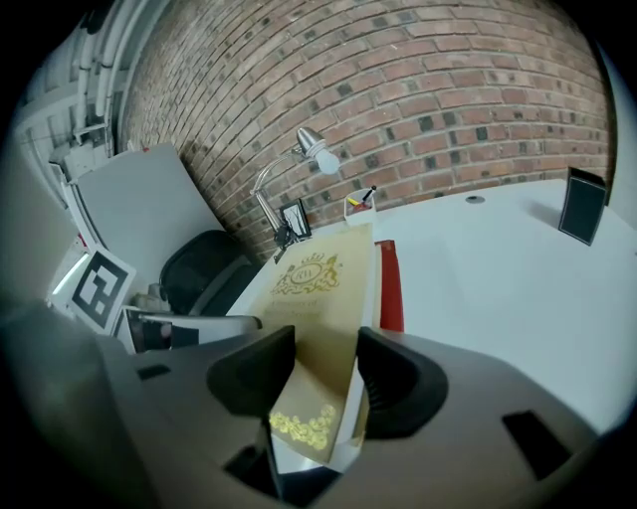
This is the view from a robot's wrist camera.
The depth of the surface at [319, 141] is 281 mm.
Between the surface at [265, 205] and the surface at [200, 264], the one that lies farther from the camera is the surface at [200, 264].
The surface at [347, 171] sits 451 mm from the camera.
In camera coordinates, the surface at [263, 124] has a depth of 408 mm.
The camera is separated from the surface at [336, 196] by 515 mm.
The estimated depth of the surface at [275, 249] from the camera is 779 mm.
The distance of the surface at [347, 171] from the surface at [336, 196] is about 95 mm.
